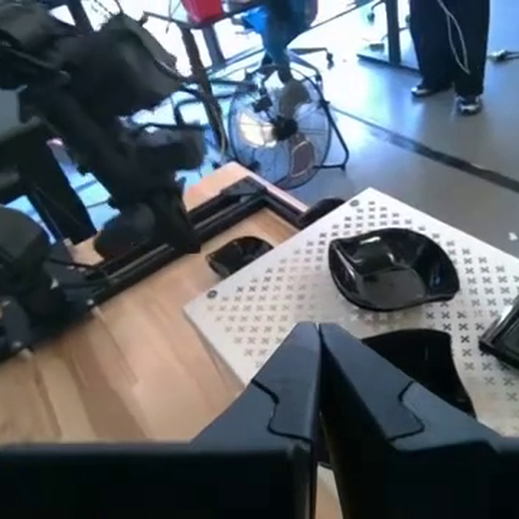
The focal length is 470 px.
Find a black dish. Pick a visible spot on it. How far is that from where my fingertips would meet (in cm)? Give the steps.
Where the fingertips would meet: at (325, 340), depth ≈ 10.9 cm
Black dish: at (392, 271), depth ≈ 37.0 cm
Ahead = object depth - fingertip depth = 37.0 - 10.9 = 26.1 cm
Right of the fingertips ≈ 7.9 cm
Down from the fingertips ≈ -1.0 cm
Total distance = √(ahead² + right² + down²) = √(26.1² + 7.9² + (-1.0)²) = 27.3 cm
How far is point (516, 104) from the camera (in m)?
2.570
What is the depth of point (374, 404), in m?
0.067
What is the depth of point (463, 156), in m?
2.314
